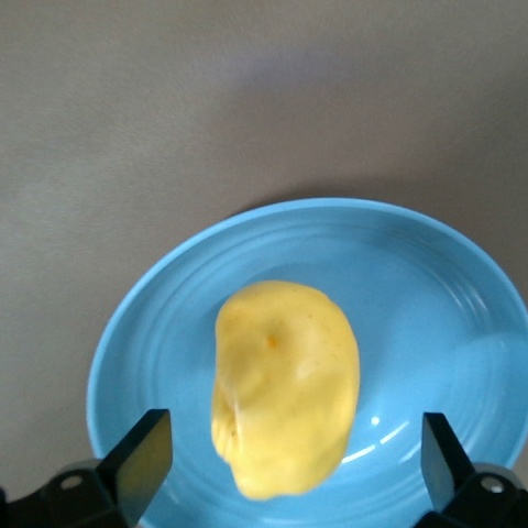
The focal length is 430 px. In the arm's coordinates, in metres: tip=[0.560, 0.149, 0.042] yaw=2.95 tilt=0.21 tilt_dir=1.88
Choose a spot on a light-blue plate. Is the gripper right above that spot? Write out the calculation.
Light-blue plate: at (439, 318)
Spot straight below the gripper: (300, 420)
Error right in the image ≈ 0.069 m
Error up in the image ≈ 0.021 m
Image right, in the arm's axes = (cos(yaw), sin(yaw)) = (cos(2.95), sin(2.95)) = (-0.982, 0.190)
Image up, in the arm's axes = (-sin(yaw), cos(yaw)) = (-0.190, -0.982)
Move = error right × image right + error up × image up = 0.069 × (-0.982, 0.190) + 0.021 × (-0.190, -0.982) = (-0.072, -0.008) m
New position = tip + move = (0.560, 0.149) + (-0.072, -0.008) = (0.488, 0.141) m
Distance to move = √((-0.072)² + (-0.008)²) = 0.072 m
Lined up (within 0.02 m)? 0.072 ≥ 0.02, so no
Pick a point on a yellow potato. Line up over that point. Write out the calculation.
Yellow potato: at (287, 362)
Spot straight below the gripper: (300, 420)
Error right in the image ≈ -0.004 m
Error up in the image ≈ 0.023 m
Image right, in the arm's axes = (cos(yaw), sin(yaw)) = (cos(2.95), sin(2.95)) = (-0.982, 0.190)
Image up, in the arm's axes = (-sin(yaw), cos(yaw)) = (-0.190, -0.982)
Move = error right × image right + error up × image up = -0.004 × (-0.982, 0.190) + 0.023 × (-0.190, -0.982) = (0.000, -0.023) m
New position = tip + move = (0.560, 0.149) + (0.000, -0.023) = (0.560, 0.126) m
Distance to move = √(0.000² + (-0.023)²) = 0.023 m
Already lined up (within 0.02 m)? 0.023 ≥ 0.02, so no
